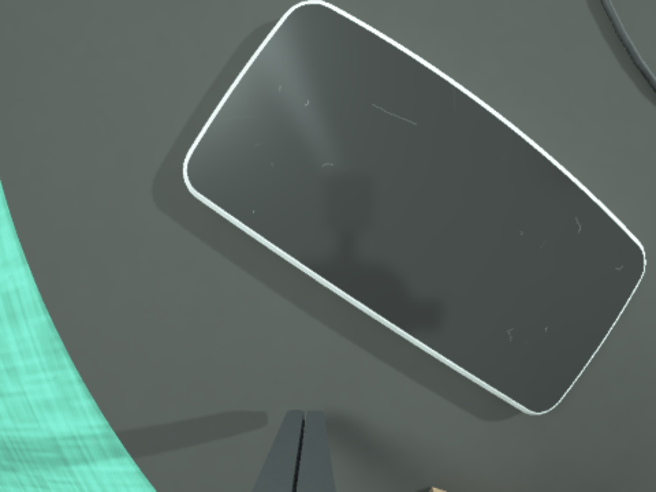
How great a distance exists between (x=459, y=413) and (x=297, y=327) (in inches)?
2.61

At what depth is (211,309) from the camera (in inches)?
5.06

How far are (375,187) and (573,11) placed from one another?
0.344ft

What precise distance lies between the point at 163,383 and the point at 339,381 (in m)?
0.066

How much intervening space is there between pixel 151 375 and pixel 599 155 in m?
0.183

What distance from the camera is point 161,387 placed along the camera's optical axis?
13.3 cm

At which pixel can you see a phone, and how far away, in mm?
[417, 205], 113 mm

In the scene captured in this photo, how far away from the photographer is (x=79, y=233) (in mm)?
129

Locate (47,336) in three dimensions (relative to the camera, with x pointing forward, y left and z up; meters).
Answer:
(0.137, 0.121, -0.039)

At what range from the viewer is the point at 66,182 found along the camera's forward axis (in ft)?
0.417

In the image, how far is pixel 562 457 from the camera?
0.128 metres

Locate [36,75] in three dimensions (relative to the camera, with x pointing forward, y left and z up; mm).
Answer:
(123, 122, 70)

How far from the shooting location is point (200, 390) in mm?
132

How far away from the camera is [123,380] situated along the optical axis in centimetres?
13.4

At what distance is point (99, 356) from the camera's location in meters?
0.134
